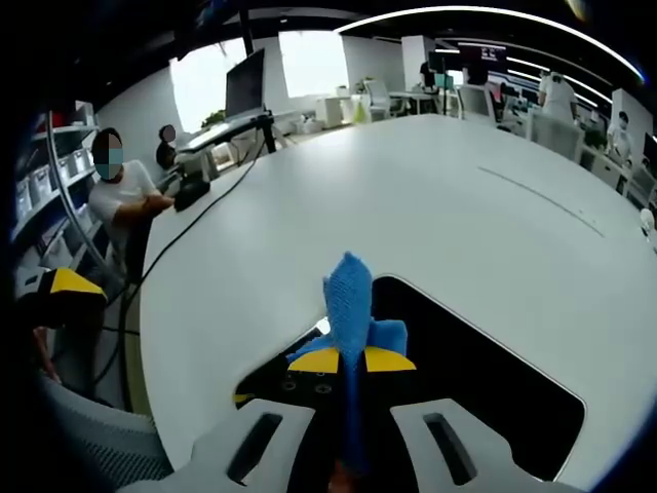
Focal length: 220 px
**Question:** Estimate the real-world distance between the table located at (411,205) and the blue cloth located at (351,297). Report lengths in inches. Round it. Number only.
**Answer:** 7

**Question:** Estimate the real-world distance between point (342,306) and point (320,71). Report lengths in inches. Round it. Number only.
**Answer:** 210

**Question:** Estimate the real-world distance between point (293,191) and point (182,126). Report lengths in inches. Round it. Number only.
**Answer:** 169

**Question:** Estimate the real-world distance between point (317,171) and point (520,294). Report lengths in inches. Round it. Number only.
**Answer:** 14

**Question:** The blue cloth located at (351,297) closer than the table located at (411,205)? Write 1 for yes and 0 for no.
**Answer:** 1

